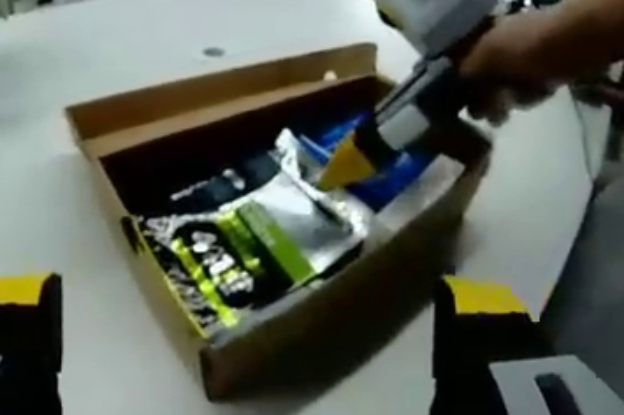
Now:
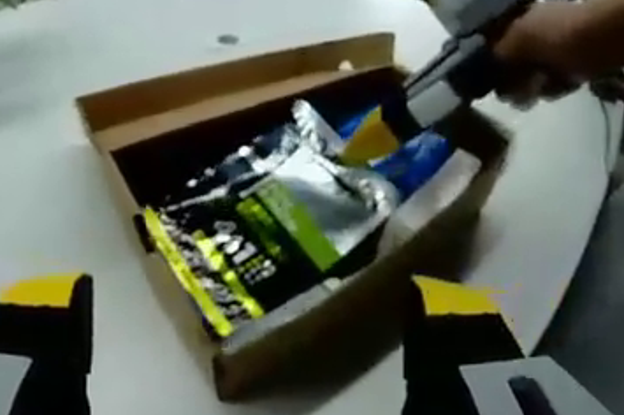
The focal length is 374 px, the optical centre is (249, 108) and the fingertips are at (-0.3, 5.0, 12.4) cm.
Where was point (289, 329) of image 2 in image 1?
[276, 324]
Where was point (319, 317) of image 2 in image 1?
[303, 313]
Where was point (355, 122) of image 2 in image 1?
[338, 132]
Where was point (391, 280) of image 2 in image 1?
[372, 279]
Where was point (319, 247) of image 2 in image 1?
[295, 262]
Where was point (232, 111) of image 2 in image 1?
[219, 119]
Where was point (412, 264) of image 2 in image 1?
[393, 266]
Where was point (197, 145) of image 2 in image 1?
[183, 154]
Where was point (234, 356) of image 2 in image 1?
[222, 350]
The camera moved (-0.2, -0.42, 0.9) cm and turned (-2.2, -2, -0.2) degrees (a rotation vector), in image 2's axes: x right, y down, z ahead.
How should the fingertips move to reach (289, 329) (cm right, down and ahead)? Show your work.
Match in image 1: (276, 324)
Lens distortion: too large to triangulate
Estimated depth ≈ 15.4 cm
Right of the camera ≈ 1.9 cm
Down from the camera ≈ 10.4 cm
Offset = (right, down, depth) - fingertips = (1.9, 10.4, 15.4) - (-0.3, 5.0, 12.4) = (2.2, 5.4, 3.0) cm
Between the fingers? no
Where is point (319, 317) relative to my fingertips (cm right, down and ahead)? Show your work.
Match in image 1: (303, 313)
Lens distortion: too large to triangulate
Estimated depth ≈ 16.9 cm
Right of the camera ≈ 3.6 cm
Down from the camera ≈ 10.8 cm
Offset = (right, down, depth) - fingertips = (3.6, 10.8, 16.9) - (-0.3, 5.0, 12.4) = (3.9, 5.8, 4.5) cm
Between the fingers? no
